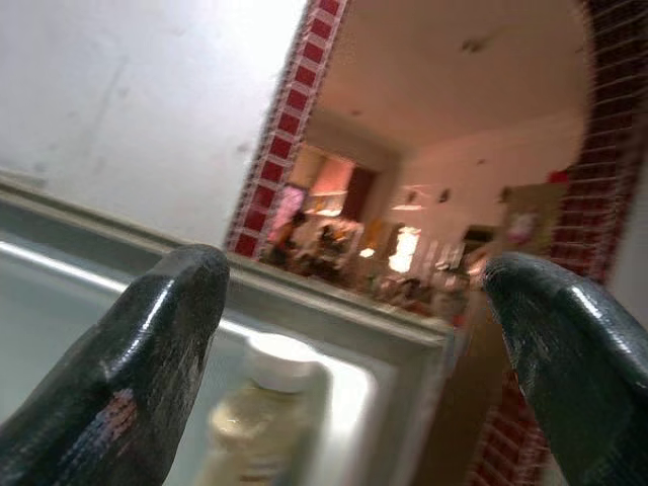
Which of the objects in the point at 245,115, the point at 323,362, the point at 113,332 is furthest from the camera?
the point at 245,115

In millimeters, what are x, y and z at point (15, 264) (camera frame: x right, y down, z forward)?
(-175, 15, 229)

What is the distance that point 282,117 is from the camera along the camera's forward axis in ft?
2.617

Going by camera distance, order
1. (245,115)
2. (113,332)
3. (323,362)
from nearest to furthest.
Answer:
(113,332)
(323,362)
(245,115)

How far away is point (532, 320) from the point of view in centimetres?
8.1

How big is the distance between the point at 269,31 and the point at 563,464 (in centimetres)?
86.4

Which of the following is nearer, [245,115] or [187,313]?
[187,313]

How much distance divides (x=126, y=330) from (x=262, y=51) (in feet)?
2.720

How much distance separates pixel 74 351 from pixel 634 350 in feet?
0.274

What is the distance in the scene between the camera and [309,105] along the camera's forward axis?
0.822 metres

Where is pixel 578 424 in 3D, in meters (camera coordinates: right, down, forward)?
(0.043, 0.031, 0.068)

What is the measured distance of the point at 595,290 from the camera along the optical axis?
0.073 m

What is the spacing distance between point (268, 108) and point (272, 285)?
641 mm

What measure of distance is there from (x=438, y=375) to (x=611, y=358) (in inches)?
6.17

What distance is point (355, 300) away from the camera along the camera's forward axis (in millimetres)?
223

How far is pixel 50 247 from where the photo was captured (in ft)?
0.786

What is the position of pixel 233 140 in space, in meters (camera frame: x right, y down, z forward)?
(-0.174, -0.188, 0.782)

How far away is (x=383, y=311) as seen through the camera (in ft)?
0.725

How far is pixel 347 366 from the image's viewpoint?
201mm

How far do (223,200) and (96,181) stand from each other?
0.736 ft

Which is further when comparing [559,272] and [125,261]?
[125,261]

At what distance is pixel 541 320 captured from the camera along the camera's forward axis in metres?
0.077

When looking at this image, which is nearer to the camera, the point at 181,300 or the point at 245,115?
the point at 181,300
